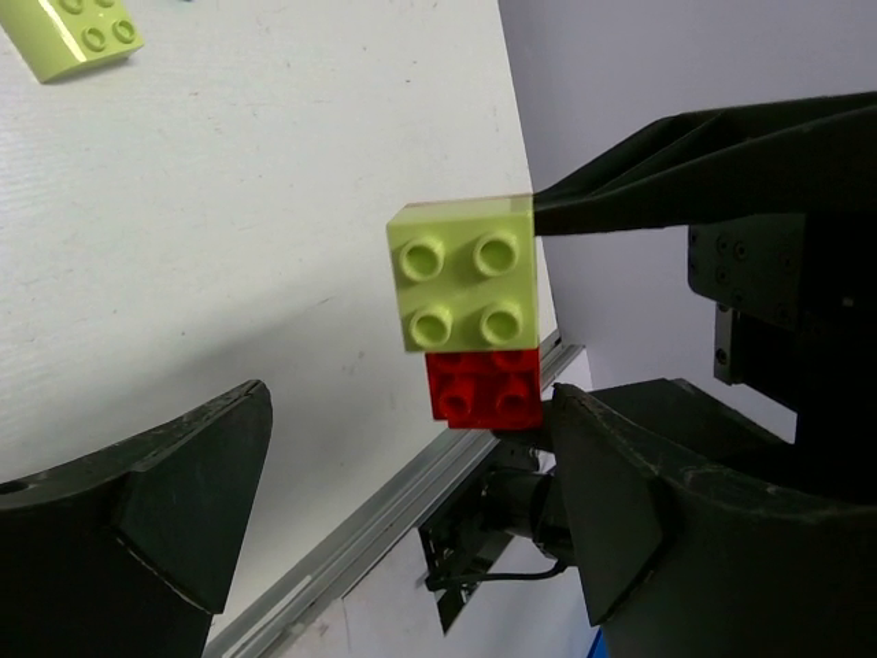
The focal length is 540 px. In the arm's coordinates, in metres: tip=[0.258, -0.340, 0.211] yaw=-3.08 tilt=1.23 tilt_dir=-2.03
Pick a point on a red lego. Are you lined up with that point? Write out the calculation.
Red lego: at (480, 390)
Going straight down, the gripper lands at: (98, 385)
Error right in the image ≈ 0.015 m
Error up in the image ≈ 0.001 m
Image right, in the arm's axes = (cos(yaw), sin(yaw)) = (cos(-3.08), sin(-3.08)) = (-0.998, -0.062)
Image up, in the arm's axes = (-sin(yaw), cos(yaw)) = (0.062, -0.998)
Move = error right × image right + error up × image up = 0.015 × (-0.998, -0.062) + 0.001 × (0.062, -0.998) = (-0.015, -0.002) m
Target = tip + move = (0.258, -0.340) + (-0.015, -0.002) = (0.243, -0.342) m
Length of the move = √((-0.015)² + (-0.002)²) = 0.015 m
Lined up (within 0.02 m)? 0.015 < 0.02, so yes
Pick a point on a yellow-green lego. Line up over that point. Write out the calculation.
Yellow-green lego: at (65, 37)
Going straight down, the gripper lands at: (98, 385)
Error right in the image ≈ -0.031 m
Error up in the image ≈ 0.155 m
Image right, in the arm's axes = (cos(yaw), sin(yaw)) = (cos(-3.08), sin(-3.08)) = (-0.998, -0.062)
Image up, in the arm's axes = (-sin(yaw), cos(yaw)) = (0.062, -0.998)
Move = error right × image right + error up × image up = -0.031 × (-0.998, -0.062) + 0.155 × (0.062, -0.998) = (0.041, -0.153) m
Target = tip + move = (0.258, -0.340) + (0.041, -0.153) = (0.299, -0.493) m
Length of the move = √(0.041² + (-0.153)²) = 0.158 m
Lined up before moving (within 0.02 m)? 0.158 ≥ 0.02, so no
